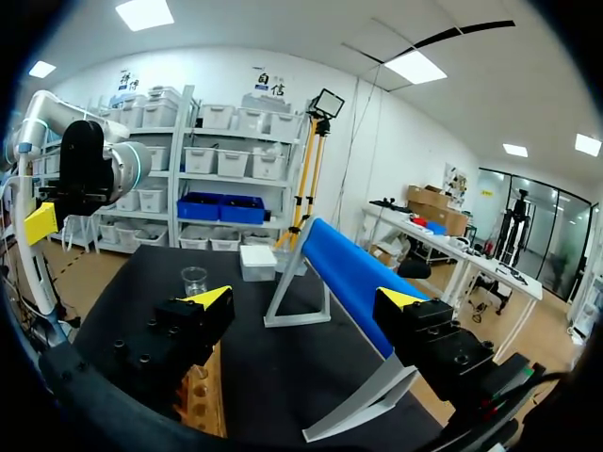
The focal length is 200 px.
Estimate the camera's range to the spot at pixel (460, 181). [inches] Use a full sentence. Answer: The spot at pixel (460, 181) lies at roughly 138.3 inches from the camera.
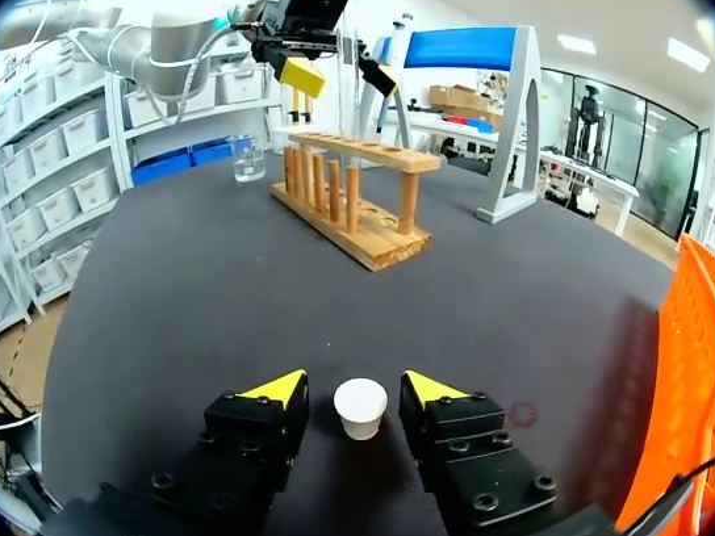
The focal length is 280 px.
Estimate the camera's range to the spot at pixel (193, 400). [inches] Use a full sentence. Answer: The spot at pixel (193, 400) lies at roughly 4.7 inches from the camera.
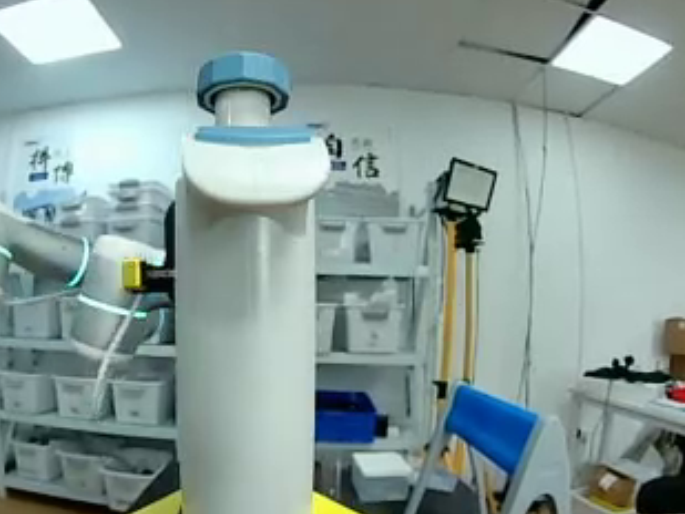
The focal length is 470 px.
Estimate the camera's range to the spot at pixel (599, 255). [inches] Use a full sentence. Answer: The spot at pixel (599, 255) lies at roughly 117.2 inches from the camera.
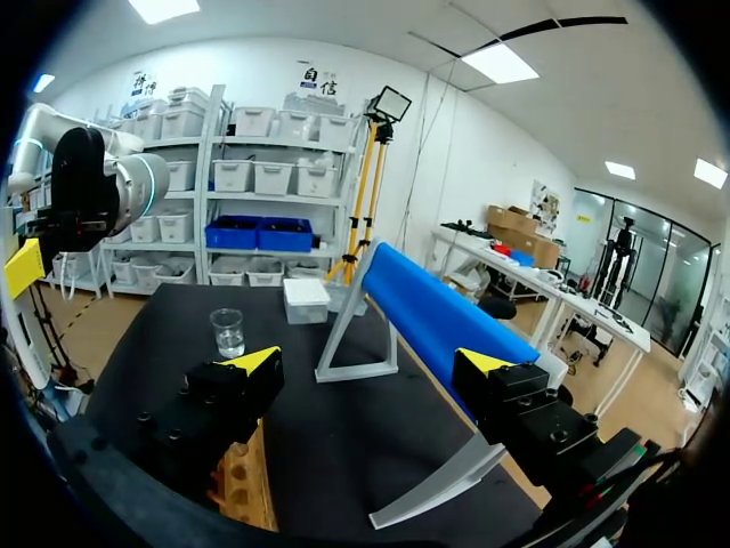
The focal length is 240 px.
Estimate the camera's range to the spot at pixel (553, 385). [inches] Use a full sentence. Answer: The spot at pixel (553, 385) lies at roughly 3.8 inches from the camera.
